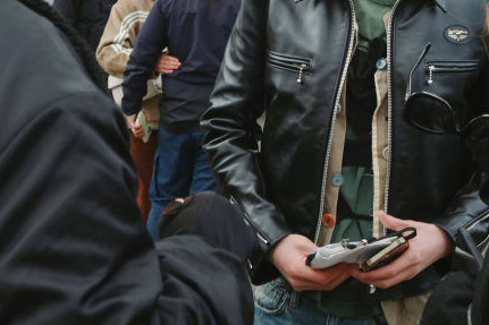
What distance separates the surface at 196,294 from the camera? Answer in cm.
Roughly 139.5 cm.
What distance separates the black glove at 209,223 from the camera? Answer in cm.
Roughly 152.3 cm.
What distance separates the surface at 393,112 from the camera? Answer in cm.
Roughly 194.6 cm.
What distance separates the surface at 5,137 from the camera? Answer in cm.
Roughly 126.5 cm.
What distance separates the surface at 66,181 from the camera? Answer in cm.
Roughly 126.8 cm.
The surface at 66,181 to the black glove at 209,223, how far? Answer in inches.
Roughly 11.8 in.
